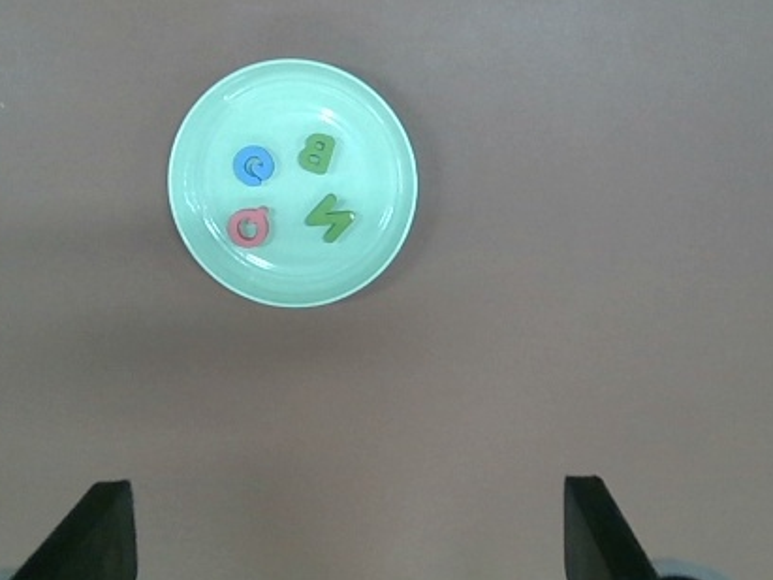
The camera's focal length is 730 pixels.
<question>Ignore everything else; how wide is the green plate?</question>
<answer>The real-world width of the green plate is close to 7.7 inches.</answer>
<question>Tell me the distance from the viewpoint to the green plate.</question>
<answer>In this image, the depth of the green plate is roughly 23.5 inches.</answer>
